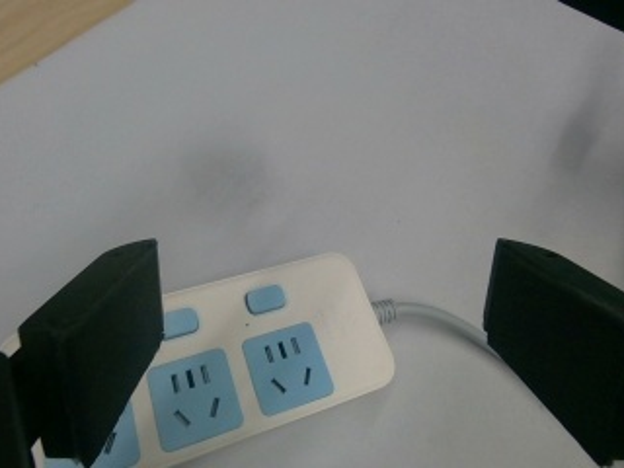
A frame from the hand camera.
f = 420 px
Point to the strip. It may not be in the frame, in which case answer N/A.
(262,359)
I wonder if pixel (470,78) is further away from the camera than pixel (139,168). Write 1 for yes and 0 for no.
1
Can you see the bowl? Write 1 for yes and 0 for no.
0
